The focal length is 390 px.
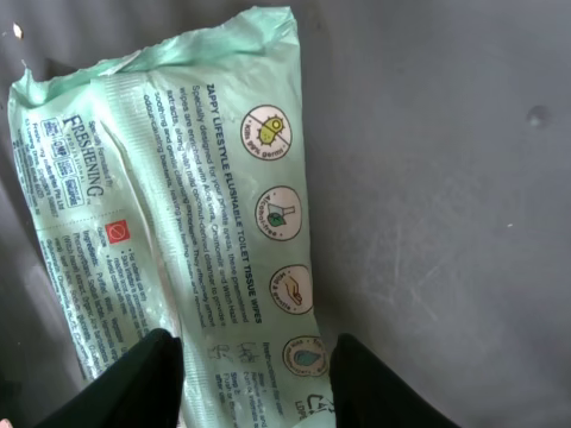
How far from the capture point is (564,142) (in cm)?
12.2

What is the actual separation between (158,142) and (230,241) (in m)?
0.030

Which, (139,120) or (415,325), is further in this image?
(415,325)

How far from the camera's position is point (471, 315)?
129 millimetres

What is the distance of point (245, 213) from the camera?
0.317 feet

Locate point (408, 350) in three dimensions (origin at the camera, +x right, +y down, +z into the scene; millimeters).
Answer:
(40, 45, 130)

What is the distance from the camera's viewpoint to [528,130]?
0.396 ft

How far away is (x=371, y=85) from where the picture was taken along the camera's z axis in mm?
117

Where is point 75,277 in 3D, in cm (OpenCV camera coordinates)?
(-5.5, 1.7, 9.6)

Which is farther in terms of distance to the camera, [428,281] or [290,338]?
[428,281]

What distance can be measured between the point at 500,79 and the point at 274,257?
85 mm

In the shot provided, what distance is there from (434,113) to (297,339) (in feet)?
0.253

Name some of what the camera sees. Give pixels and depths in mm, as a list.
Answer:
- wipes pack [182,203]: 96 mm

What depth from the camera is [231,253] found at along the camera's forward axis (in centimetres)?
9.8

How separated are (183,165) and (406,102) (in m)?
0.069

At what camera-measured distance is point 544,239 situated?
12.6 cm

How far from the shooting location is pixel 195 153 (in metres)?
0.094
